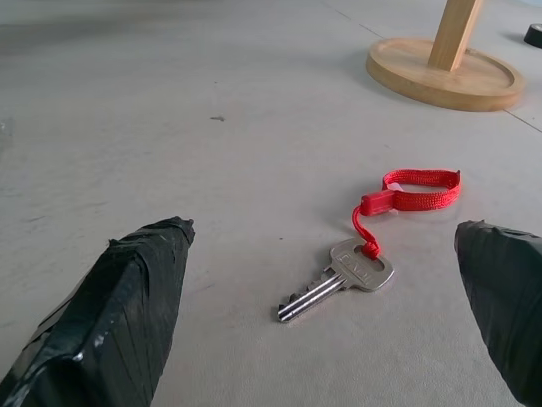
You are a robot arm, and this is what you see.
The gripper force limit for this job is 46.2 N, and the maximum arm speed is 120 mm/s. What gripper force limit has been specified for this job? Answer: 46.2 N
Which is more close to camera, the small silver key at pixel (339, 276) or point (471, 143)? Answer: small silver key at pixel (339, 276)
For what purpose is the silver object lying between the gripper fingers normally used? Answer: Opening and closing a lock
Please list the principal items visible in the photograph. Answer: Key with red strap, round wooden base with post, black gripper fingers, small dark object at edge
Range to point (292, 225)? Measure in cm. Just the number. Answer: 18.2
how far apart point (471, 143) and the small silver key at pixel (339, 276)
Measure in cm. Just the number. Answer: 15.7
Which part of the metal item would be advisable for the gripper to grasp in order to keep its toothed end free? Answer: The flat, wide head
